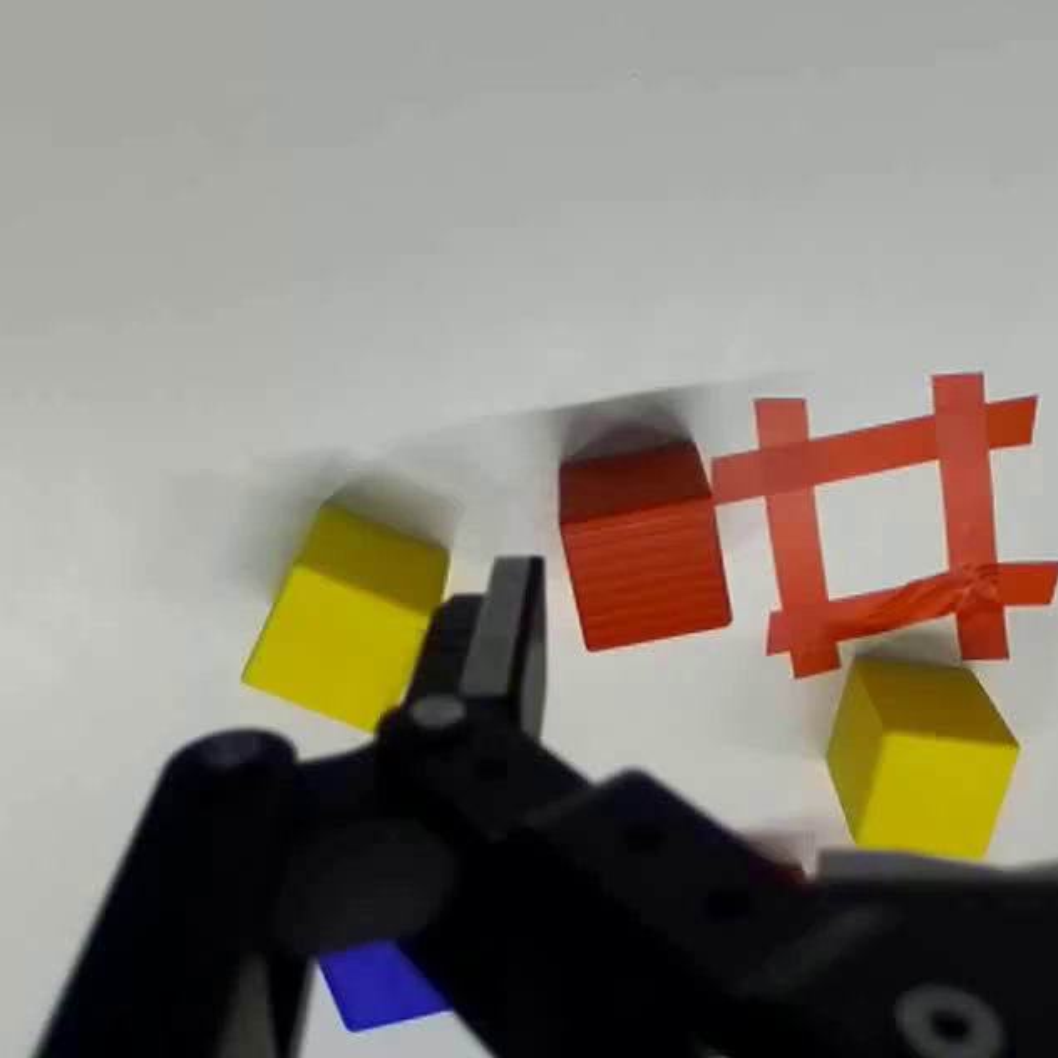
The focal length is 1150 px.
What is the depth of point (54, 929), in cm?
46.5
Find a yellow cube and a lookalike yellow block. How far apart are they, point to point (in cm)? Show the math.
Yellow cube: at (349, 606), depth: about 36.6 cm
Lookalike yellow block: at (926, 747), depth: about 39.7 cm
Difference in the image plane: about 20.0 cm
Depth difference = 39.7 - 36.6 = 3.1 cm
Distance = sqrt(difference in the image plane^2 + depth difference^2) = sqrt(20.0^2 + 3.1^2) = 20.2 cm
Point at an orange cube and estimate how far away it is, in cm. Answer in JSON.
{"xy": [643, 533], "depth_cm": 36.0}
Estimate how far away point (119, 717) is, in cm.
43.2
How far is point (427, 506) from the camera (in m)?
0.410
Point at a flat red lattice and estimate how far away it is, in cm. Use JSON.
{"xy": [893, 526], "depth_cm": 42.3}
